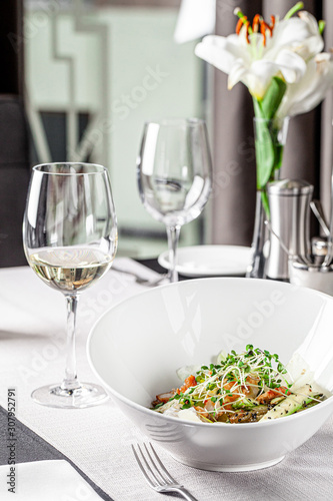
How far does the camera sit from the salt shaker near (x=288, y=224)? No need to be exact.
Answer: It's roughly 1.4 m from the lens.
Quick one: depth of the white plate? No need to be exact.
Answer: I'd say 1.6 m.
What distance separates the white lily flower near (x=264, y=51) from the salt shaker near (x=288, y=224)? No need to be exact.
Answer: It's about 0.2 m.
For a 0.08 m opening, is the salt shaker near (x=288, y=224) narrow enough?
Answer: yes
